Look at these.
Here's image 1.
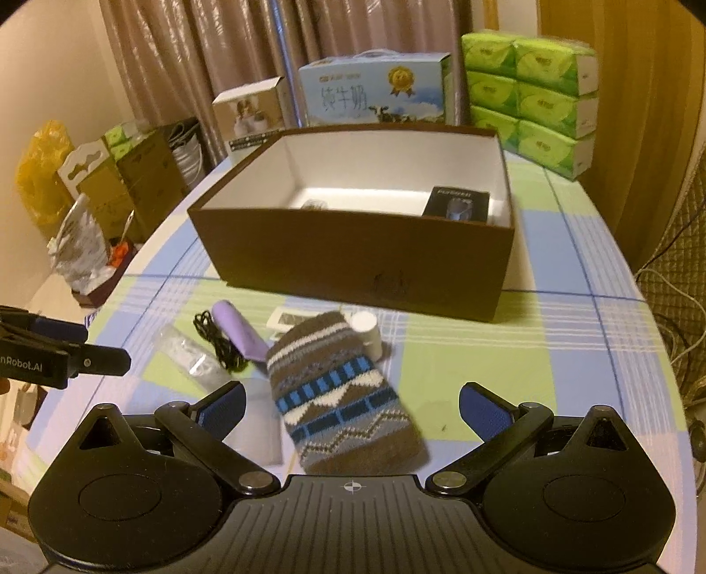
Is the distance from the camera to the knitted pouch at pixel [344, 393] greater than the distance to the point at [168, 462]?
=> yes
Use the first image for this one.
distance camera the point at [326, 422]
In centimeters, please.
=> Somewhere near 23.5 cm.
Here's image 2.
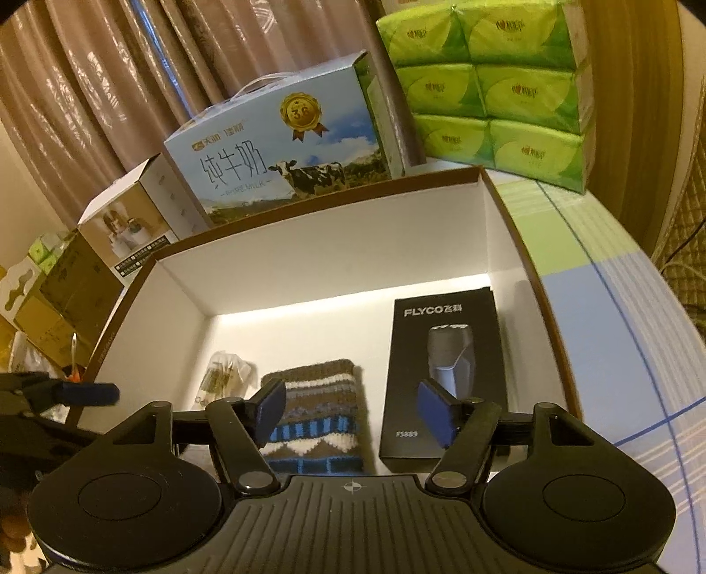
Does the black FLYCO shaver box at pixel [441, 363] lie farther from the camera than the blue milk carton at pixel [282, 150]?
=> no
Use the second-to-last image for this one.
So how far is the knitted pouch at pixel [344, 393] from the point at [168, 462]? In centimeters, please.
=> Around 19.2 cm, point to point.
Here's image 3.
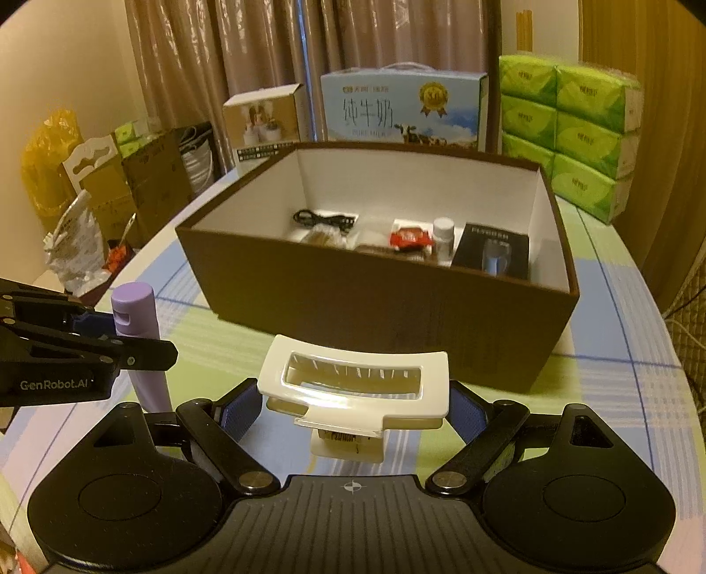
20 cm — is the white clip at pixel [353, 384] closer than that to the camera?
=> yes
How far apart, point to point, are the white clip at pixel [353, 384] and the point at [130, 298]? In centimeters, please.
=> The distance is about 13.3 cm.
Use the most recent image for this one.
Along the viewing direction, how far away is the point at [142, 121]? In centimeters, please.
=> Approximately 102.0 cm.
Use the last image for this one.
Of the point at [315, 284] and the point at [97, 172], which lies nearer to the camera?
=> The point at [315, 284] is closest.
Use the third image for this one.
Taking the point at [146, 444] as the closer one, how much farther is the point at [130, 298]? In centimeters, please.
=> 9.6 cm behind.
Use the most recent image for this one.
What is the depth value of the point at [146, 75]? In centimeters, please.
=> Maybe 119.0 cm.
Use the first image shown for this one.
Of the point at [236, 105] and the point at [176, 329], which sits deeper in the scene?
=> The point at [236, 105].
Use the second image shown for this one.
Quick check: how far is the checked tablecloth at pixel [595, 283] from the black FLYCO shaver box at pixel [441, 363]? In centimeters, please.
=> Close to 18.9 cm.
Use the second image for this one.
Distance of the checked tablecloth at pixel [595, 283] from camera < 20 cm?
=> no
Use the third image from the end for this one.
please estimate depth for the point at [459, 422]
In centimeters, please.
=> It's about 25.5 cm away.
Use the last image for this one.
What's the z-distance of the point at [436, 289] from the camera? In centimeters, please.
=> Close to 21.1 cm.
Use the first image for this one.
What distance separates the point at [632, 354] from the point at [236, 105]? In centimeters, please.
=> About 72.6 cm.
